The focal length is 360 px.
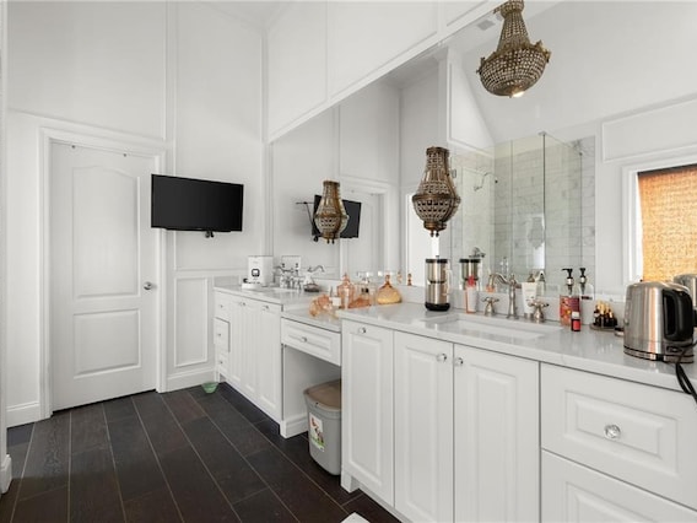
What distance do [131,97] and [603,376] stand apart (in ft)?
12.0

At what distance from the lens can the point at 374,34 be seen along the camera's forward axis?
2317 mm

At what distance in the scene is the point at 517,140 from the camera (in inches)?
72.1

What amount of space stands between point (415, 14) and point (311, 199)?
192cm

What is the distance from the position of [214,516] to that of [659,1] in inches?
111

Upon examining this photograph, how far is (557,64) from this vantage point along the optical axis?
1677mm

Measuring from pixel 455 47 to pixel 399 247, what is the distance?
1216 millimetres

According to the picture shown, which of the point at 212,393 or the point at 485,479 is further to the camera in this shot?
the point at 212,393

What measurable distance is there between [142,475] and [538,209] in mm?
2478

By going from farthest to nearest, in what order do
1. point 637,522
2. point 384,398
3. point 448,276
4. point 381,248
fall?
1. point 381,248
2. point 448,276
3. point 384,398
4. point 637,522

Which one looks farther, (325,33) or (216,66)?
(216,66)

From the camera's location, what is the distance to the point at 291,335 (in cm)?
225

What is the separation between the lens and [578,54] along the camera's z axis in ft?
5.32

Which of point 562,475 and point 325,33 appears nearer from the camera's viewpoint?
point 562,475

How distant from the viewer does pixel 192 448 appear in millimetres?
2209

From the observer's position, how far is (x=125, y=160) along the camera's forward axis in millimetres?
3014

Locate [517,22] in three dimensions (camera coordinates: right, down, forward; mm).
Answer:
(806, -1142, 1757)

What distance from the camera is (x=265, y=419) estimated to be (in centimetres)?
262

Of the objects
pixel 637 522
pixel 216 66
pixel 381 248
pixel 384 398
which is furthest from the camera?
pixel 216 66

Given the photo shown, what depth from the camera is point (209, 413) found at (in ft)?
8.93

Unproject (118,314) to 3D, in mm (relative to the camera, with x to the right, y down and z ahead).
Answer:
(-1937, 450, 2989)

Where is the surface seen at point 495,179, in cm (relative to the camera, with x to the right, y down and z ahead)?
(77, -43, 193)

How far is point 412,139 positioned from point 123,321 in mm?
2748
